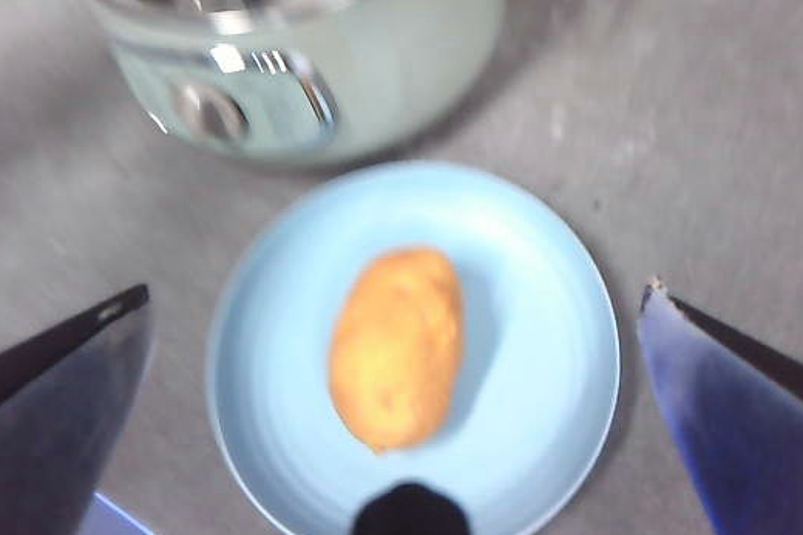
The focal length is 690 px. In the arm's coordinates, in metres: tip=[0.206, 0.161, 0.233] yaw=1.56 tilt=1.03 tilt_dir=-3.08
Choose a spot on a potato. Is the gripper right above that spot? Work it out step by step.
Potato: pixel (396, 353)
Spot straight below the gripper: (453, 531)
Offset right in the picture ≈ -0.020 m
Offset up in the picture ≈ 0.059 m
Picture right, in the arm's axes = (cos(yaw), sin(yaw)) = (cos(1.56), sin(1.56)) = (0.011, 1.000)
Picture up, in the arm's axes = (-sin(yaw), cos(yaw)) = (-1.000, 0.011)
Move = offset right · picture right + offset up · picture up = -0.020 · (0.011, 1.000) + 0.059 · (-1.000, 0.011) = (-0.059, -0.019) m
New position = tip + move = (0.206, 0.161) + (-0.059, -0.019) = (0.147, 0.142) m
Distance to move = √((-0.059)² + (-0.019)²) = 0.062 m
Lined up (within 0.02 m)? 0.062 ≥ 0.02, so no
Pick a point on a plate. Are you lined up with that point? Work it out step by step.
Plate: pixel (516, 449)
Spot straight below the gripper: (453, 531)
Offset right in the picture ≈ 0.031 m
Offset up in the picture ≈ 0.033 m
Picture right, in the arm's axes = (cos(yaw), sin(yaw)) = (cos(1.56), sin(1.56)) = (0.011, 1.000)
Picture up, in the arm's axes = (-sin(yaw), cos(yaw)) = (-1.000, 0.011)
Move = offset right · picture right + offset up · picture up = 0.031 · (0.011, 1.000) + 0.033 · (-1.000, 0.011) = (-0.033, 0.031) m
New position = tip + move = (0.206, 0.161) + (-0.033, 0.031) = (0.173, 0.192) m
Distance to move = √((-0.033)² + 0.031²) = 0.045 m
Lined up (within 0.02 m)? 0.045 ≥ 0.02, so no
